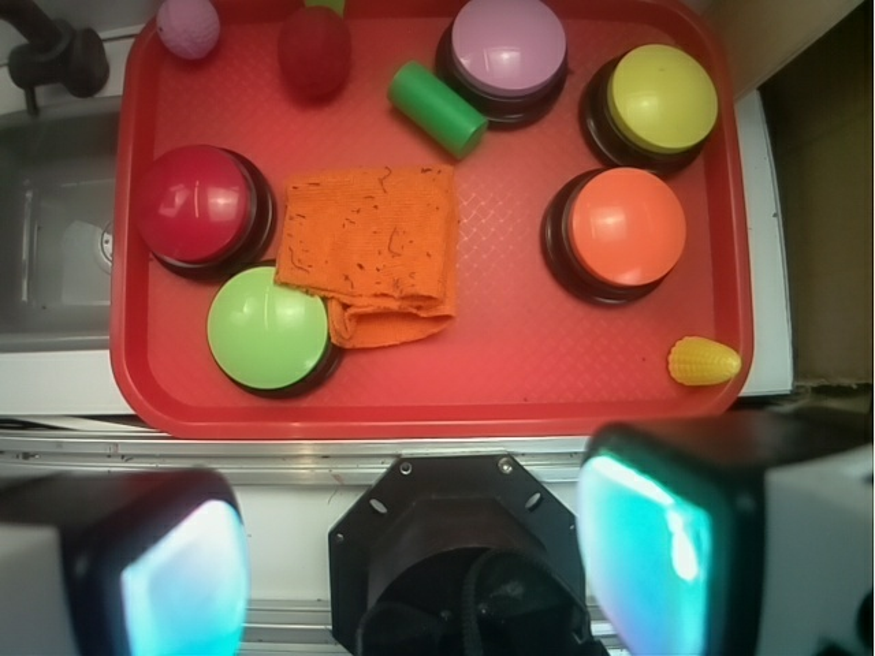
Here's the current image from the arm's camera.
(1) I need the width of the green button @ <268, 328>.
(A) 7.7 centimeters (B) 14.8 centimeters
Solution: A
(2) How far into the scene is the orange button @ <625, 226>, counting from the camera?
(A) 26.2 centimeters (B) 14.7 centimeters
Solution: A
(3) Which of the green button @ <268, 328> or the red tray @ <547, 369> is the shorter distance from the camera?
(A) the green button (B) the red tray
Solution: A
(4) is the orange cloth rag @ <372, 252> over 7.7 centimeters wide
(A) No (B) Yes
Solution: B
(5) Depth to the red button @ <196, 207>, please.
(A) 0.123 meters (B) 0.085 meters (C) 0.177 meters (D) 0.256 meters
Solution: D
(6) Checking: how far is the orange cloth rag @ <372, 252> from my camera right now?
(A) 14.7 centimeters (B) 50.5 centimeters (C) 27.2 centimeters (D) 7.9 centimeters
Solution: C
